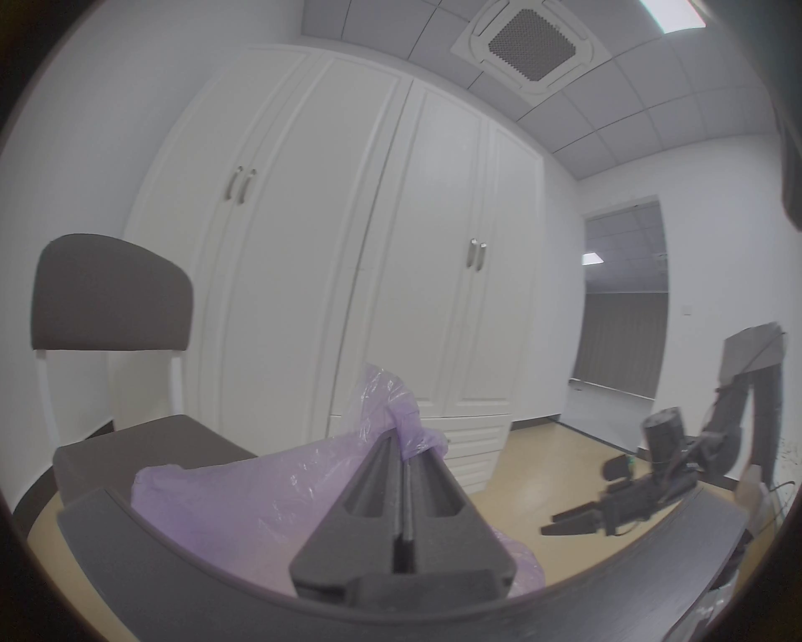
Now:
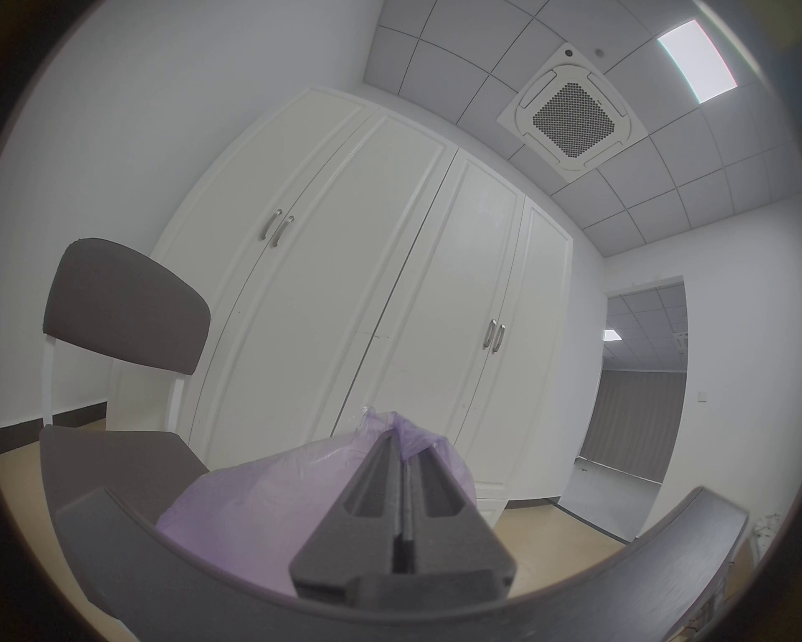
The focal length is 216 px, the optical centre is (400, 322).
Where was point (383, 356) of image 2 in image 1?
[371, 288]
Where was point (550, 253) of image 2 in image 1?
[521, 172]
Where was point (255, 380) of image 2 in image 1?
[250, 339]
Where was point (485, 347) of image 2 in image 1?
[469, 267]
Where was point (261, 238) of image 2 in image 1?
[227, 198]
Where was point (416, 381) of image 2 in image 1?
[408, 307]
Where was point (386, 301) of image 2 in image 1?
[364, 233]
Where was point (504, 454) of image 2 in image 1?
[503, 370]
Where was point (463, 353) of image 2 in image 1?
[448, 274]
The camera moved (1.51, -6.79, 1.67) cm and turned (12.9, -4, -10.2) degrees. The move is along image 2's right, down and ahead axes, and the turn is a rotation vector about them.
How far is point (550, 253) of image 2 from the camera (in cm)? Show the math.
Same point in image 1: (521, 172)
Lens distortion: too large to triangulate
Depth by eye: about 88.9 cm
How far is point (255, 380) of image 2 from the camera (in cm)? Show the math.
Same point in image 1: (250, 339)
Lens distortion: too large to triangulate
Depth by eye: about 51.5 cm
